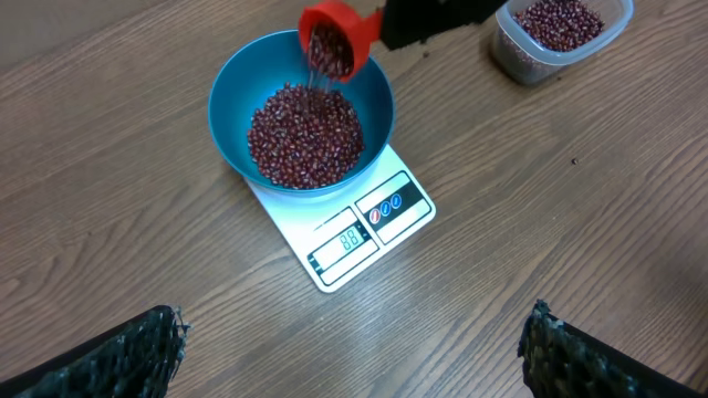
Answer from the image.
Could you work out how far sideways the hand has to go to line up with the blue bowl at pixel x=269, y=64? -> left 8.8 centimetres
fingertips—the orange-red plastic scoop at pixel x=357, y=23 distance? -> ~24.6 centimetres
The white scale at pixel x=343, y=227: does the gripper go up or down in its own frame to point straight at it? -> down
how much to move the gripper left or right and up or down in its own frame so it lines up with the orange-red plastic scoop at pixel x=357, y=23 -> right 0.2 centimetres, up 7.3 centimetres
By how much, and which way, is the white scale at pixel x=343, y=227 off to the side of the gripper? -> left 1.2 centimetres
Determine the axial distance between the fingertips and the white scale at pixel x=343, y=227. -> ~25.4 centimetres
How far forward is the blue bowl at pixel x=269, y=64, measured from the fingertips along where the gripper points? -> ~31.7 centimetres
